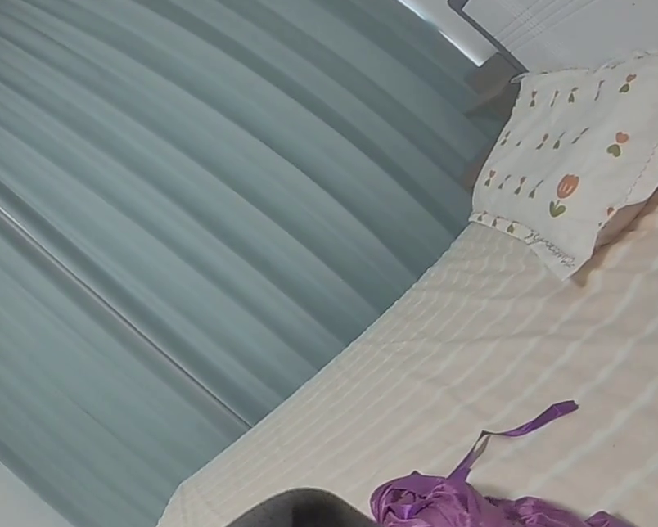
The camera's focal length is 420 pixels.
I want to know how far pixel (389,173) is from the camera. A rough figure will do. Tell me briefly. The range from the camera to pixel (389,173) is 1.6 m.
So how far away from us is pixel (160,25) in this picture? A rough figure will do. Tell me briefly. From the lens, pixel (160,25) is about 1.5 m away.
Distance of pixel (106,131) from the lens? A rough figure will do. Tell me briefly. Relative to the camera, pixel (106,131) sits at a depth of 1.6 m.
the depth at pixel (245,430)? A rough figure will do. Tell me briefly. In this image, the depth of pixel (245,430) is roughly 1.9 m.
